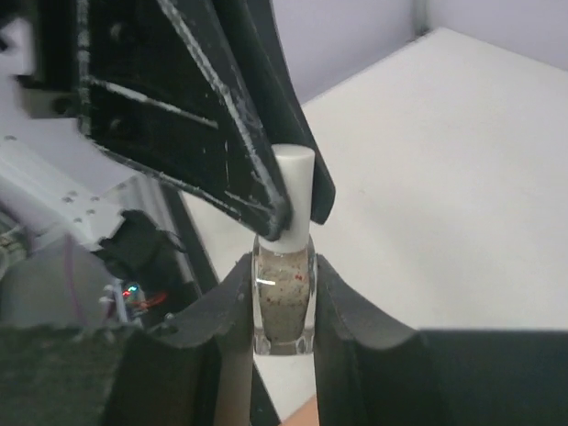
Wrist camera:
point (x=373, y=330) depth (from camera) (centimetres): 7.4
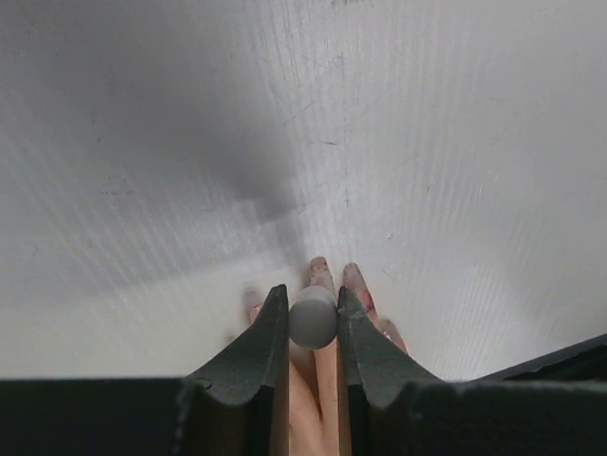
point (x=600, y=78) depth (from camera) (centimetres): 15.9
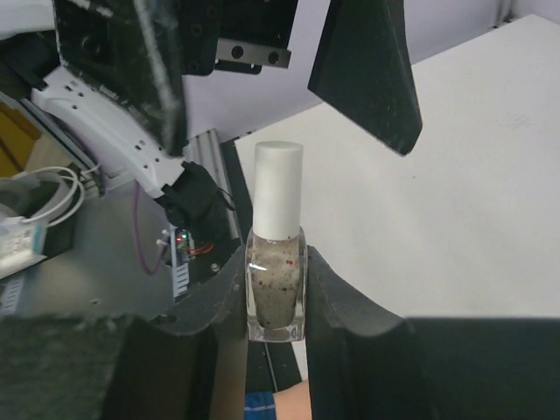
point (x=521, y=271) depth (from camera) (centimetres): 42.3
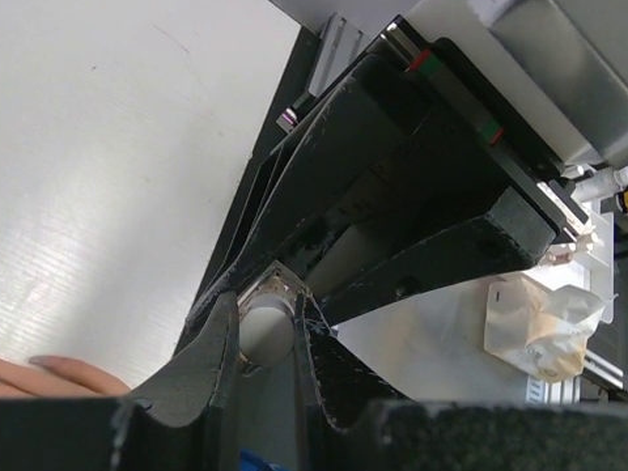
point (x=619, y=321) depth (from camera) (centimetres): 242.0
